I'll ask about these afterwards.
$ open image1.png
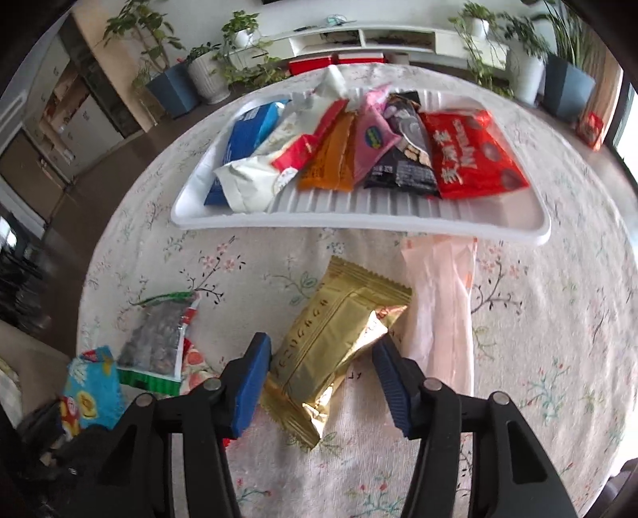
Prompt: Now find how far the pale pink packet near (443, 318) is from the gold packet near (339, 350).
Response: Approx. 5.9cm.

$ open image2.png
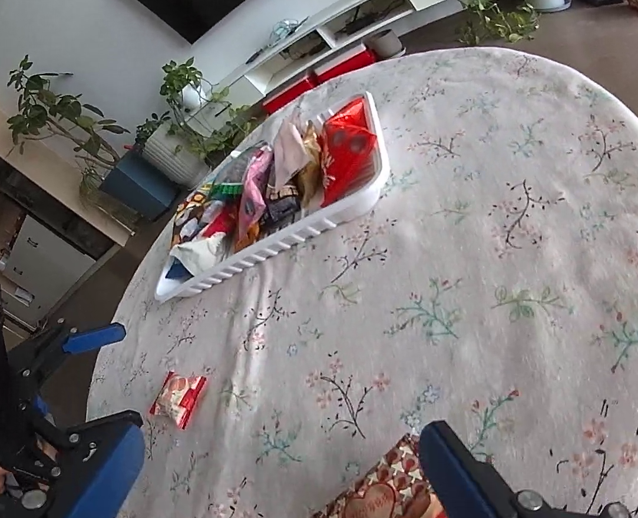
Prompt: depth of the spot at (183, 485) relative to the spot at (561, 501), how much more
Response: Approx. 11.8cm.

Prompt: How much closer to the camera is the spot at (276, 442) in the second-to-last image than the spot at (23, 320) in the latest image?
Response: 377.1cm.

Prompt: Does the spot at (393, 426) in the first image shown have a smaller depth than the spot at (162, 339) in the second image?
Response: Yes.

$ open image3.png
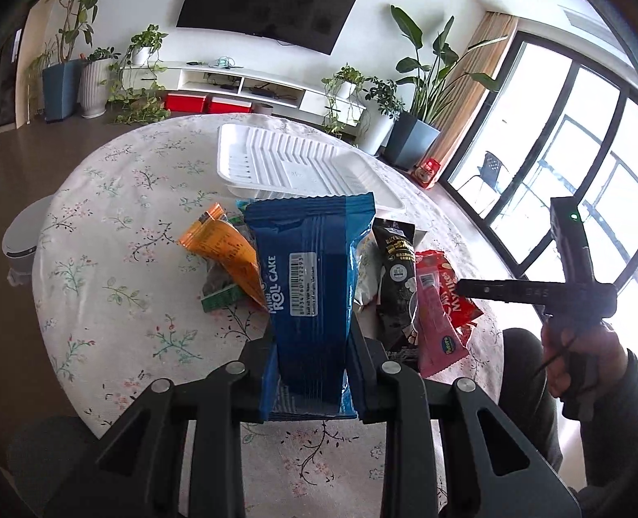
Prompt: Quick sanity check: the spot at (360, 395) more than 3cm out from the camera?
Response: Yes.

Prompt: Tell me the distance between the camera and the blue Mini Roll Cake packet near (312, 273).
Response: Approx. 8.8cm.

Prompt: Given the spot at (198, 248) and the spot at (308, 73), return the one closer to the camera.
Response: The spot at (198, 248).

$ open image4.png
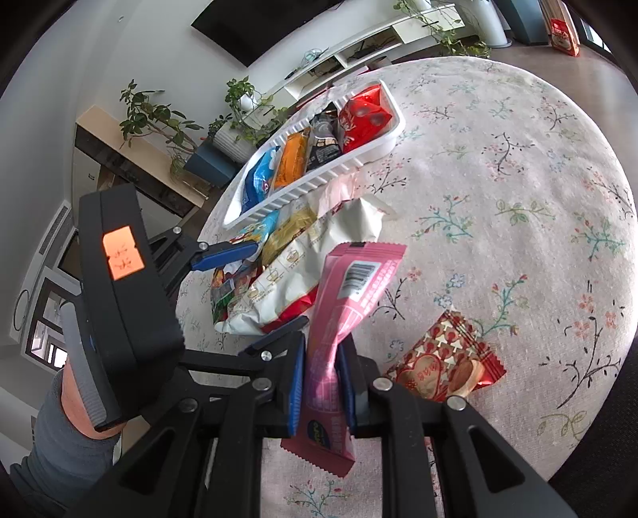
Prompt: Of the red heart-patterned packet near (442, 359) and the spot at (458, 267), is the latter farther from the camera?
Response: Yes.

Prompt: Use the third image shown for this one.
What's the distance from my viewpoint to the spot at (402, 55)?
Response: Approx. 169.4cm.

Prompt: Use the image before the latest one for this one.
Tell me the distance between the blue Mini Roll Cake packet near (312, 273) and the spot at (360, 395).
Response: Approx. 4.5cm.

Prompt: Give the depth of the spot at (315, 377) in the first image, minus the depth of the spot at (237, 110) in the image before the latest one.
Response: -162.7cm.

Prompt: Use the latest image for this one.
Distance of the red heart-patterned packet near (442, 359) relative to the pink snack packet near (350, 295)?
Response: Approx. 5.7cm.

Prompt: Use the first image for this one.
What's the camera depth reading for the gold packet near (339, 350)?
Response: Approx. 9.6cm.

